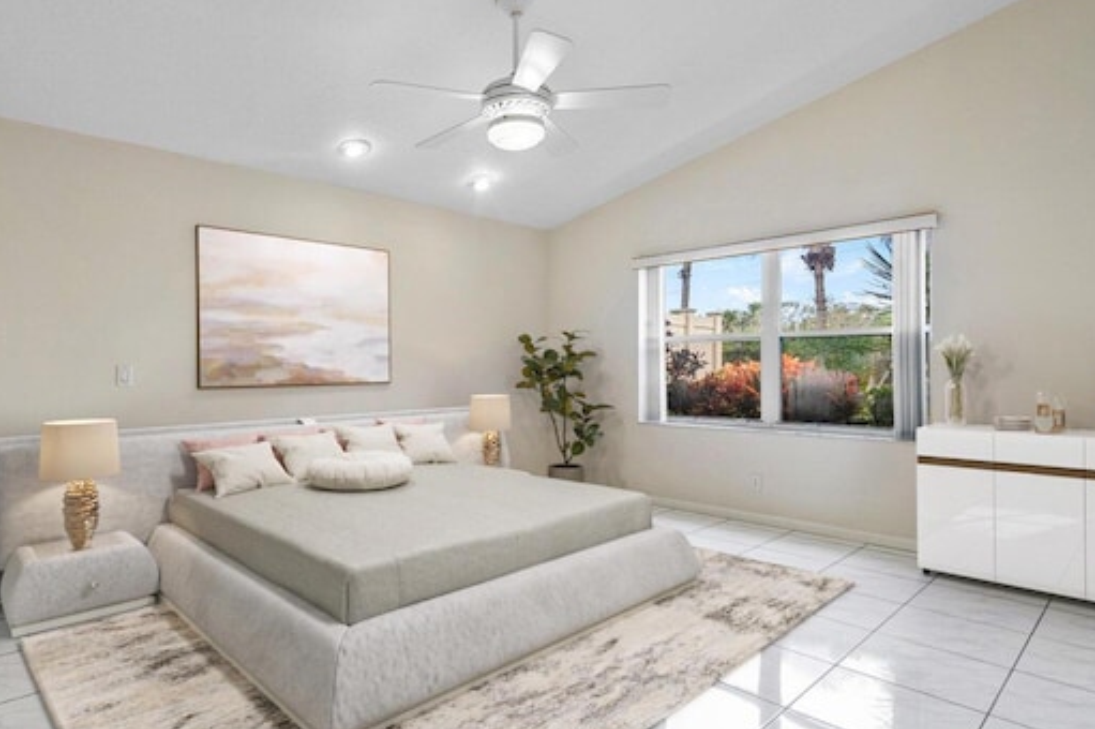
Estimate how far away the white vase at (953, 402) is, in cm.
381.4
